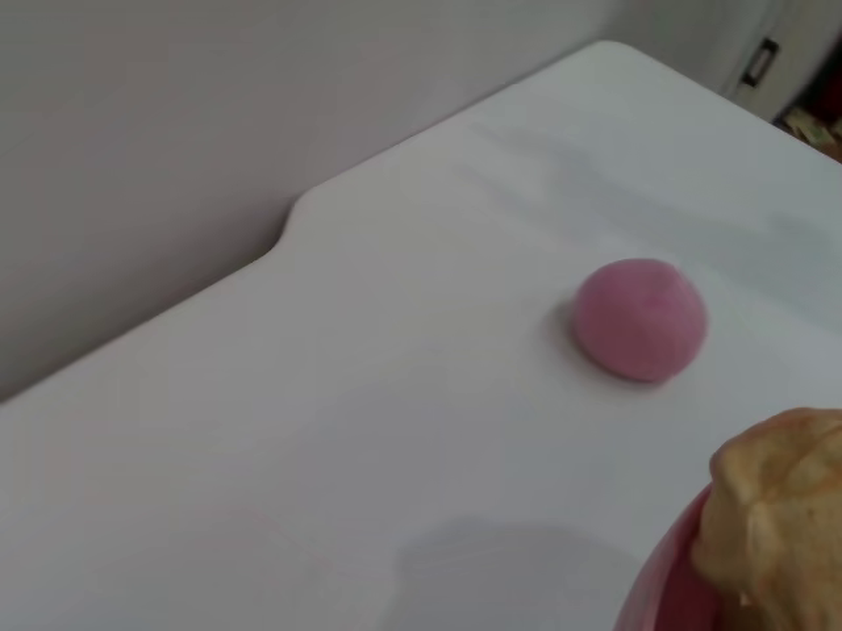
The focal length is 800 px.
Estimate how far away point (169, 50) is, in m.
0.316
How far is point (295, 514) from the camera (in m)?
0.317
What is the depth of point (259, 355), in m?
0.368
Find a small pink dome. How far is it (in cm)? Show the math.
Pixel: (638, 312)
Edges: (580, 288), (699, 347)
Span in the image = √((699 - 580)² + (347 - 288)²) = 133 px
True span ≈ 6.4 cm
Depth = focal length × true span / span in the image = 800 × 6.4 / 133 = 38.5 cm
